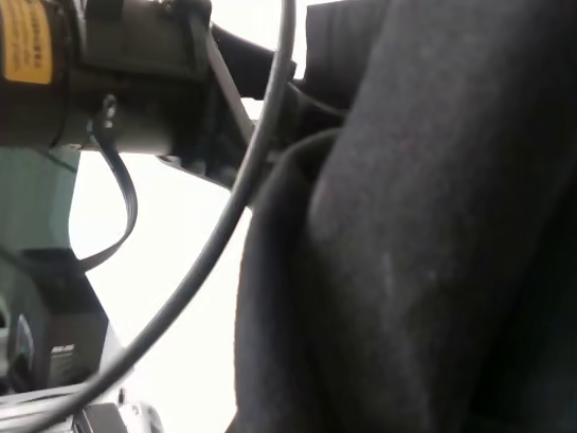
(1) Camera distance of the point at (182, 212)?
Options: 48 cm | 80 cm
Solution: 48 cm
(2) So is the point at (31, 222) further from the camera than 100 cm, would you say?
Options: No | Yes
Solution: Yes
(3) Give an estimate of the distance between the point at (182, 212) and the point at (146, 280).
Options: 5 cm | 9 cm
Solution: 9 cm
